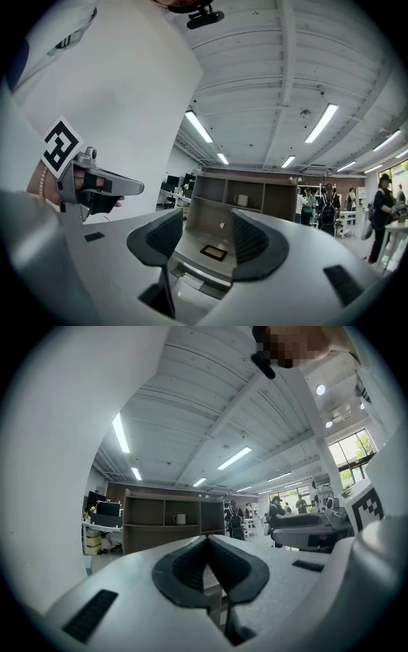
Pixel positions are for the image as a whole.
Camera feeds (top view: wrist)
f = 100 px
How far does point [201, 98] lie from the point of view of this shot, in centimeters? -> 186.0 cm
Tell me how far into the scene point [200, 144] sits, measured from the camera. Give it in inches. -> 158.3 in
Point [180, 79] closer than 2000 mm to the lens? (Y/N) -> Y
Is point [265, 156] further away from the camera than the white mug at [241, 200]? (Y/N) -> Y
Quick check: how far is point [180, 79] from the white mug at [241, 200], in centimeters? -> 134.6 cm
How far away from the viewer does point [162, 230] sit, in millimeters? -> 64 mm
